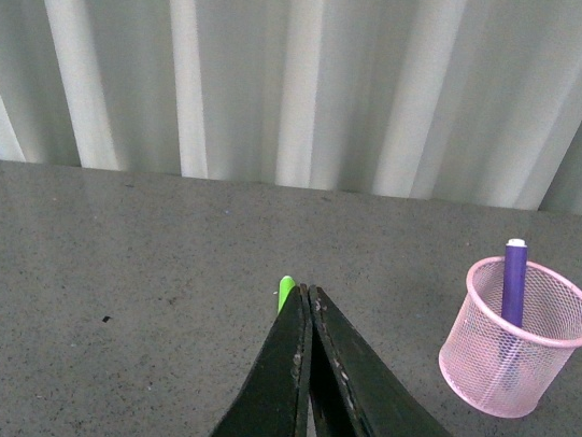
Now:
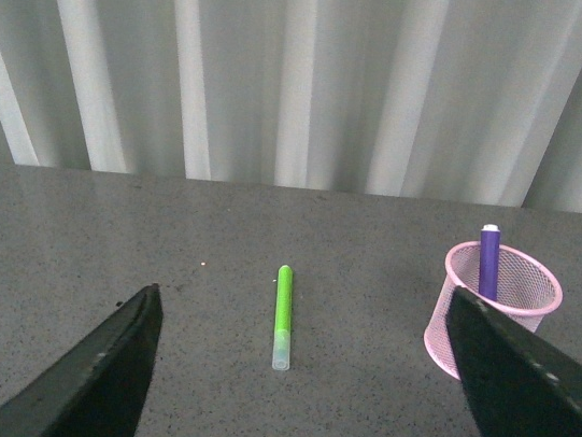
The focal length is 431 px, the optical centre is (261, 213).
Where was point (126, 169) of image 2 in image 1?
[118, 166]
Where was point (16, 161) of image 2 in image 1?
[1, 157]
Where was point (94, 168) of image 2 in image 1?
[83, 165]
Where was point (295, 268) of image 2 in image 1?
[297, 278]
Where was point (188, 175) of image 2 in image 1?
[184, 174]
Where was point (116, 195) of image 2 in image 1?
[107, 195]
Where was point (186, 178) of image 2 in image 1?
[182, 176]
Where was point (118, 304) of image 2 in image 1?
[105, 319]
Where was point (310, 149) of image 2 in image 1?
[314, 147]
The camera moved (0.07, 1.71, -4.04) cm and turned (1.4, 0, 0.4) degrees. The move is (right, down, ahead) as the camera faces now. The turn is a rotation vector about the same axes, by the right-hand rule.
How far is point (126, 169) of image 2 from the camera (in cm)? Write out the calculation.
In image 1: (118, 166)
Lens distortion: small
With the camera's turn undone = (118, 166) rotated by (-1.4, 0, -0.4) degrees = (118, 178)
Parallax in y = 178 - 169 = 9 px, too small to triangulate
Estimated depth ≈ 69.3 cm
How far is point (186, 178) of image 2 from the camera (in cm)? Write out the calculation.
In image 1: (182, 176)
Lens distortion: small
With the camera's turn undone = (182, 176) rotated by (-1.4, 0, -0.4) degrees = (182, 187)
Parallax in y = 187 - 178 = 9 px, too small to triangulate
Estimated depth ≈ 70.8 cm
